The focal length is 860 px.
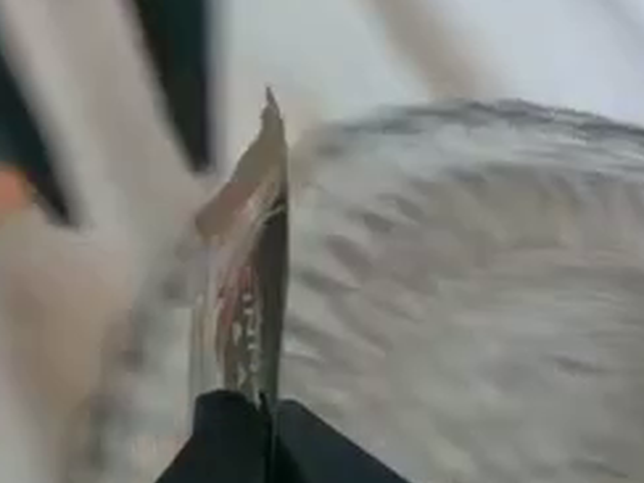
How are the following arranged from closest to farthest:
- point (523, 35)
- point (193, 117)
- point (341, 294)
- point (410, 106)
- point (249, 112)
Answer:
point (193, 117) < point (341, 294) < point (249, 112) < point (410, 106) < point (523, 35)

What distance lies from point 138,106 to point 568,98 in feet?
0.568

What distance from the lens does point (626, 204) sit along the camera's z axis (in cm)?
32.9

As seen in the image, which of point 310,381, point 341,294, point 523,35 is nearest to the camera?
point 310,381

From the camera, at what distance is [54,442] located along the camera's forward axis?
0.691ft

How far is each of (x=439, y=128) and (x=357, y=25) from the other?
5.7cm

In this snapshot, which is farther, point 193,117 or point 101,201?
point 101,201

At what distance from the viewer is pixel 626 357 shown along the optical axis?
288 mm

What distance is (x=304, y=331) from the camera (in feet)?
0.824

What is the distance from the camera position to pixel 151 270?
0.249m

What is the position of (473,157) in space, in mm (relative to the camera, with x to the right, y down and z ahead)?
(51, -29, 315)

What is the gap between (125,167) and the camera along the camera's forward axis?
0.267 meters

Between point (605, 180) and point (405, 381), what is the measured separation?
0.414ft

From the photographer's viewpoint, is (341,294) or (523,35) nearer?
(341,294)

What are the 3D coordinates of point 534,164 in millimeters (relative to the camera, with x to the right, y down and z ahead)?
(73, -27, 323)

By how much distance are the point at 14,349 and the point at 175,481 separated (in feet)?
0.519

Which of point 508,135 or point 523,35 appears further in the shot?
point 523,35

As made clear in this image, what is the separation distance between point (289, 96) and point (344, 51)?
0.036 meters

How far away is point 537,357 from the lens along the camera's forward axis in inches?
10.85

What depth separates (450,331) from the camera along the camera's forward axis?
0.270 m

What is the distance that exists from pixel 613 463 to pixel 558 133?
12.8cm

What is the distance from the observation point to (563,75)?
0.366 meters

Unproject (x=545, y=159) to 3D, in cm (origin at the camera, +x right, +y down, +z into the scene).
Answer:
(7.8, -2.9, 32.7)
